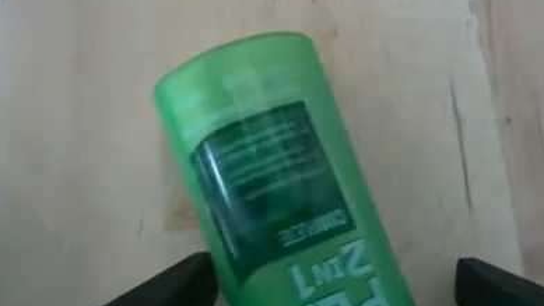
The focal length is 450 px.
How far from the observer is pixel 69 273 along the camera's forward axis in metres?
0.095

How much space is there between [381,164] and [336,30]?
0.034 metres

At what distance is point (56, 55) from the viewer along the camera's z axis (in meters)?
0.106

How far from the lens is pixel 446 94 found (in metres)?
0.108

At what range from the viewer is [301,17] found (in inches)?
4.35

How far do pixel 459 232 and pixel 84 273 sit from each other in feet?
0.272

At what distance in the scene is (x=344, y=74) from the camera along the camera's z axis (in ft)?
0.353

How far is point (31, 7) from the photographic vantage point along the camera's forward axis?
4.26 inches

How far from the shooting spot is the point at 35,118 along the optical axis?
0.102m

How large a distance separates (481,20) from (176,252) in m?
0.092

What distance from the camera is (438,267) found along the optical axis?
3.88 inches

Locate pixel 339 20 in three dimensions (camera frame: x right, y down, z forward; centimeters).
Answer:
(1.6, -3.1, 11.1)

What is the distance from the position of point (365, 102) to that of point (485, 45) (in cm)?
3.4

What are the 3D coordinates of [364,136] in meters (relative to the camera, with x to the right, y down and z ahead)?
(0.021, -0.004, 0.105)
